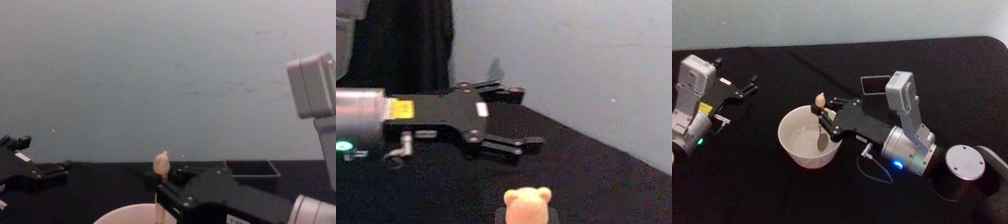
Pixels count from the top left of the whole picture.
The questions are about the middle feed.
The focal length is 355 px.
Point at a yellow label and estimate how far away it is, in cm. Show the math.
Location: (403, 109)
Edge pixels: (390, 109), (413, 109)
Size in pixels = 413 - 390 = 23 px
True size ≈ 2.1 cm
Distance = focal length · true size / size in pixels = 355 · 2.1 / 23 = 32.4 cm
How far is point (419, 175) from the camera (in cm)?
50.3
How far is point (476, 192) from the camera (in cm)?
46.4
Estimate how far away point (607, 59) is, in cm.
56.5
